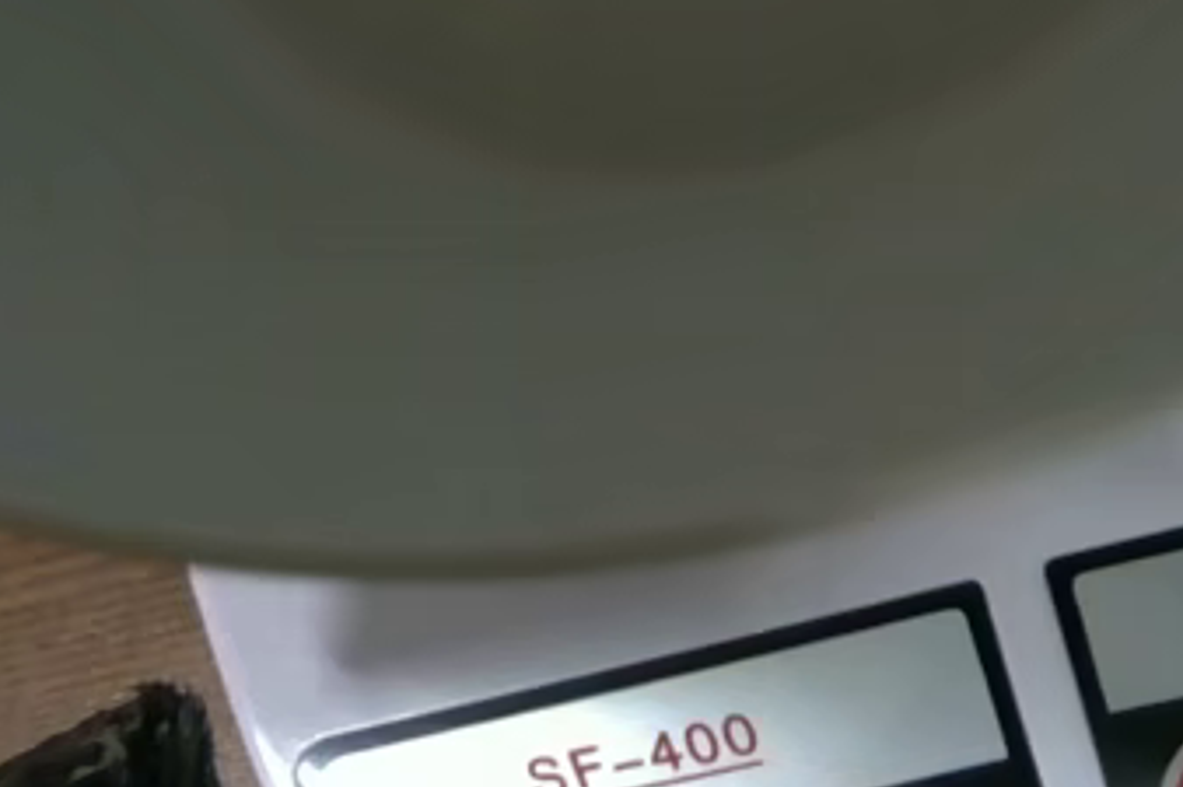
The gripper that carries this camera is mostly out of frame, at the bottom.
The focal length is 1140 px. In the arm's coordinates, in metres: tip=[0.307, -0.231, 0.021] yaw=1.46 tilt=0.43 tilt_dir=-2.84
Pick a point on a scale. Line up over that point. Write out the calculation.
Scale: pixel (852, 757)
Where the gripper would land: (768, 736)
Error right in the image ≈ 0.007 m
Error up in the image ≈ -0.002 m
Image right, in the arm's axes = (cos(yaw), sin(yaw)) = (cos(1.46), sin(1.46)) = (0.111, 0.994)
Image up, in the arm's axes = (-sin(yaw), cos(yaw)) = (-0.994, 0.111)
Move = error right × image right + error up × image up = 0.007 × (0.111, 0.994) + (-0.002) × (-0.994, 0.111) = (0.003, 0.007) m
New position = tip + move = (0.307, -0.231) + (0.003, 0.007) = (0.310, -0.224) m
Distance to move = √(0.003² + 0.007²) = 0.008 m
Lined up before the move (within 0.02 m)? 0.008 < 0.02, so yes
